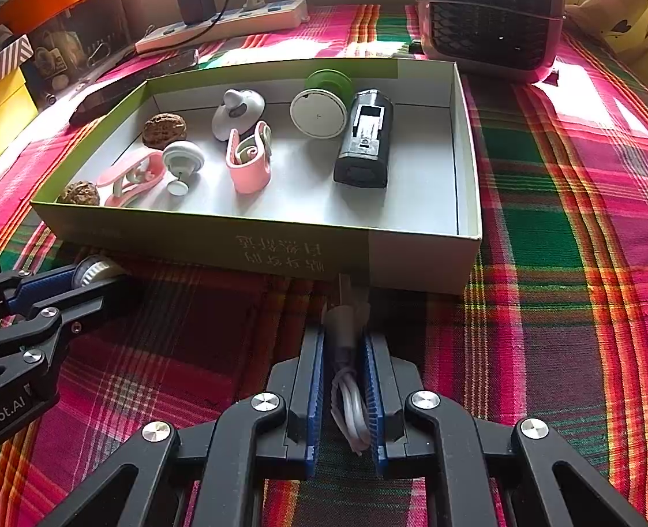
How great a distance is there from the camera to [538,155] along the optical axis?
7.07 inches

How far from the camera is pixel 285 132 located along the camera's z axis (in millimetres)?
214

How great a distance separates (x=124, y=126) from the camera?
0.23 metres

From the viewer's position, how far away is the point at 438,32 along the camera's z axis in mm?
224

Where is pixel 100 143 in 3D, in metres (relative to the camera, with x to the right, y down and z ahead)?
(-0.162, -0.083, 0.208)

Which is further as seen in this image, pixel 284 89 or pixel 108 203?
pixel 284 89

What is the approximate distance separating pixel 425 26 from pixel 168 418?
1.007ft

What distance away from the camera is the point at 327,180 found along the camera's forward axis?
0.597ft

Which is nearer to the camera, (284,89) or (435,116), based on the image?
(435,116)

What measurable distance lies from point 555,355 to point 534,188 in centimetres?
9.5

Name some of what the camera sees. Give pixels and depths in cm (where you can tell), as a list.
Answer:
- black charger [194,0]: 36.3 cm
- small grey fan heater [491,7]: 18.5 cm
- coiled white cable [351,399]

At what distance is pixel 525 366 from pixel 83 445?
0.600 ft

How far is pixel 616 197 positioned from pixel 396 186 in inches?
5.32

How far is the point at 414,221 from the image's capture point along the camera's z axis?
158mm

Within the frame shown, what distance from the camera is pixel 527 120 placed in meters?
0.20

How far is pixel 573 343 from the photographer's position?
0.11 meters

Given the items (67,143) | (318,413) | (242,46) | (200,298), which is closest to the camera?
(318,413)

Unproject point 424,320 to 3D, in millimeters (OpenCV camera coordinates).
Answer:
(38, 22, 131)
